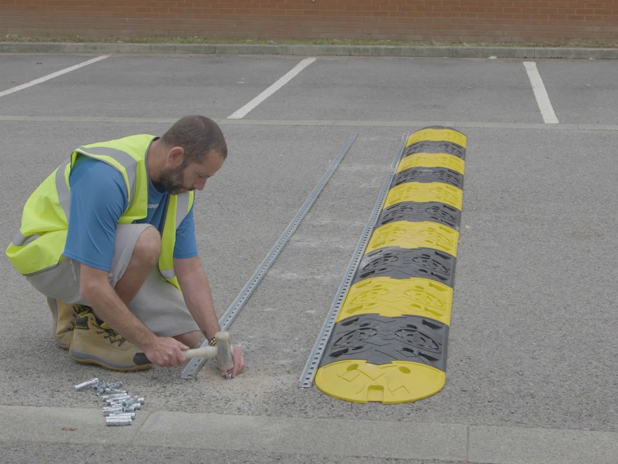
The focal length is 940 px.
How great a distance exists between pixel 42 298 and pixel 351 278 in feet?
4.85

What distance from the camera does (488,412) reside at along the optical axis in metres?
3.26

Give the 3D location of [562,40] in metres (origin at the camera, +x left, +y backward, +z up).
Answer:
(-3.71, -13.73, 2.79)

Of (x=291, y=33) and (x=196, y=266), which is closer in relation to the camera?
(x=196, y=266)

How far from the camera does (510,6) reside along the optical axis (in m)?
13.8

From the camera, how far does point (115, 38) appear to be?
563 inches

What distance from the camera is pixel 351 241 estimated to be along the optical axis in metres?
5.26

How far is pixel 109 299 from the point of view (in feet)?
10.5

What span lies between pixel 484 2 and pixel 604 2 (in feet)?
5.63

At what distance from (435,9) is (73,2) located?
552 cm

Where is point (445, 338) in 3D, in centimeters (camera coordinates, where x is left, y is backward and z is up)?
(-57, -388, -44)

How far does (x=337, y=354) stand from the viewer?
3.70 meters

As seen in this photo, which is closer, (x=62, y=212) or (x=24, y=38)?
(x=62, y=212)

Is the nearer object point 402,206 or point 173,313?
point 173,313

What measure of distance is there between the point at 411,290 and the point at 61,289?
5.33 ft

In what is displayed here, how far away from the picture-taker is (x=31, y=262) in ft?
11.4

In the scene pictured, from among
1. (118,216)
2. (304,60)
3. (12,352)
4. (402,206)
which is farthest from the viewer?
(304,60)

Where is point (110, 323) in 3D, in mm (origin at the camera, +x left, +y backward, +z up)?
(690, -3264, -319)

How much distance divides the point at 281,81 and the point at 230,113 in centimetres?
211

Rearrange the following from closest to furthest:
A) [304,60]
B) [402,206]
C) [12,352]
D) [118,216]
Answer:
[118,216] → [12,352] → [402,206] → [304,60]

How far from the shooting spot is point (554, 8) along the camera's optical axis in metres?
13.7

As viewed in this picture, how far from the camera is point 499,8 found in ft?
45.3

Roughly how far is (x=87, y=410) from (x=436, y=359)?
4.34 feet
